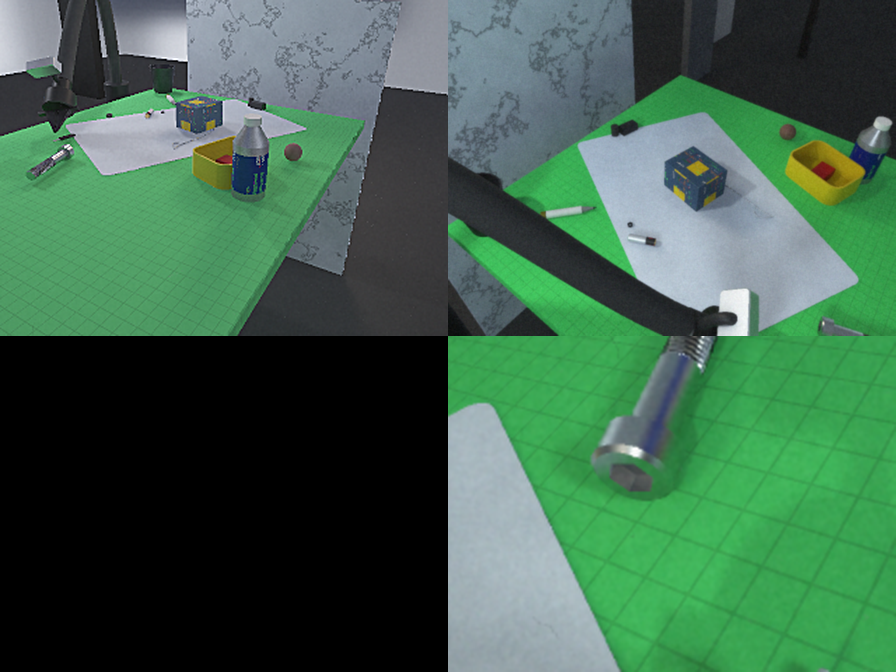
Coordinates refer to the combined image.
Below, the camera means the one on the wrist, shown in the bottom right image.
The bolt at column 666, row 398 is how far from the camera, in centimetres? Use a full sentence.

The bolt at column 666, row 398 is at a depth of 21.9cm.

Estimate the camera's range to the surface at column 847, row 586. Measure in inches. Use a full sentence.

Measured from the camera, the surface at column 847, row 586 is 6.6in away.

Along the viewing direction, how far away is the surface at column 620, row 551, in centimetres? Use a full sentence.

Seen from the camera, the surface at column 620, row 551 lies at a depth of 21.0cm.

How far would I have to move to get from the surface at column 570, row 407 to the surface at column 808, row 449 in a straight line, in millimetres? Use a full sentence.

The 3D distance between the surface at column 570, row 407 and the surface at column 808, row 449 comes to 124mm.

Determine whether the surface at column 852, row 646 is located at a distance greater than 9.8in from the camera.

no

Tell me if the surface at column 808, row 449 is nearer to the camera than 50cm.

yes

